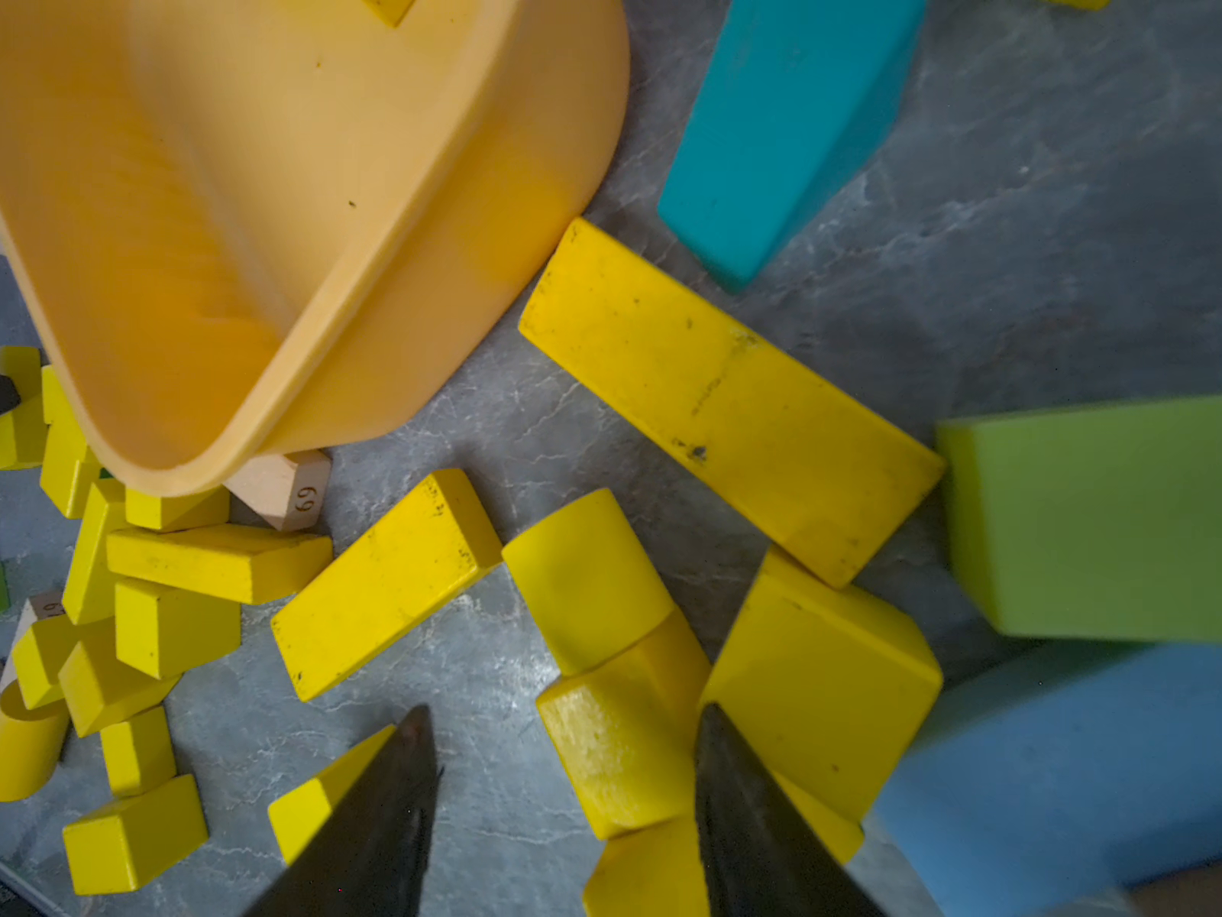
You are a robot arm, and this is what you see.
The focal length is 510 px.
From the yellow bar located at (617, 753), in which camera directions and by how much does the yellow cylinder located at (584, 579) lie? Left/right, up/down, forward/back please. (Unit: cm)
0.6 cm left; 3.2 cm up; 0.6 cm forward
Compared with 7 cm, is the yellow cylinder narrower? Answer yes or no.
Yes
